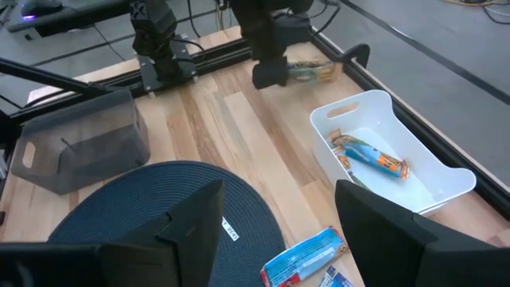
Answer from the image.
(1) What's the approach distance from the fingertips to the white bin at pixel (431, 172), in mm? Digits only.
Solution: 244
(2) How far do I shift left or right to line up with the white bin, in mm?
Solution: right 248
